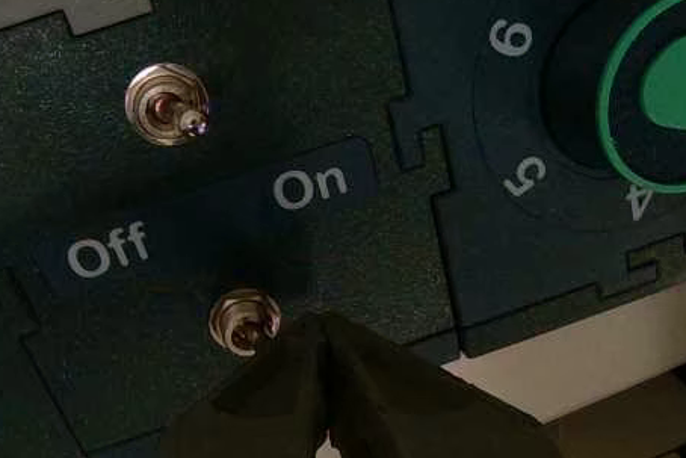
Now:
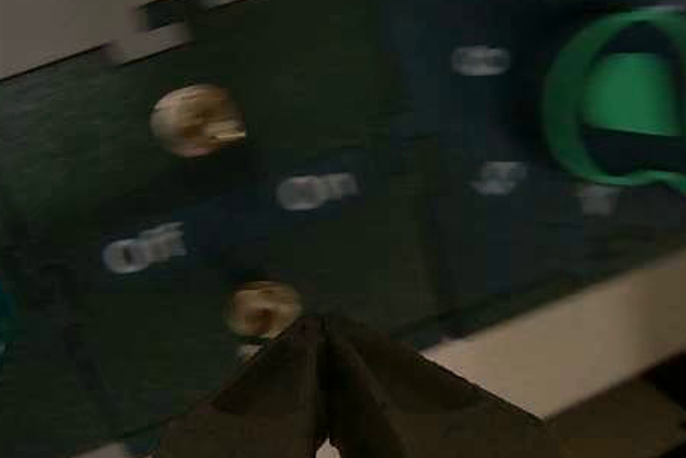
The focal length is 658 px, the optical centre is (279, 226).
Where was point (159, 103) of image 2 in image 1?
[125, 82]
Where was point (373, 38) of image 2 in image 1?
[380, 9]
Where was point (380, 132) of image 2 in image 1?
[384, 120]
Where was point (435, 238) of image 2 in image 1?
[445, 242]
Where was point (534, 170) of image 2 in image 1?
[563, 166]
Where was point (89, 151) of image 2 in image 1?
[41, 138]
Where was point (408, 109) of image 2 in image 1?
[419, 94]
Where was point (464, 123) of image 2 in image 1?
[484, 111]
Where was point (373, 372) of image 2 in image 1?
on the gripper
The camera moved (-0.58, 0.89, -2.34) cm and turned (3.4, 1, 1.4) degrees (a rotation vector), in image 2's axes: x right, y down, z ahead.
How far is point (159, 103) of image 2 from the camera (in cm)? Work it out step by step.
Match in image 1: (125, 82)
Lens distortion: small
Without the rotation = (125, 82) rotated by (-3.4, -1, -1.4) degrees = (112, 126)
Shift in x = 112 - 159 = -47 px
Pixels from centre = 112 - 279 = -167 px
Depth = (focal length * move right - pixels from centre * move ahead) / shift = (658 * (-0.58) - (-167) * (-2.34)) / (-47) = (-381.64 - 390.78) / (-47) = -772.42 / (-47) = 16.4 cm
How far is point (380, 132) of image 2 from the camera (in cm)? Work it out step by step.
Match in image 1: (384, 120)
Lens distortion: small
Without the rotation = (384, 120) rotated by (-3.4, -1, -1.4) degrees = (369, 158)
Shift in y = 158 - 132 = 26 px
Pixels from centre = 158 - 226 = -68 px
Depth = (focal length * move down - pixels from centre * move ahead) / shift = (658 * 0.89 - (-68) * (-2.34)) / 26 = (585.62 - 159.12) / 26 = 426.5 / 26 = 16.4 cm
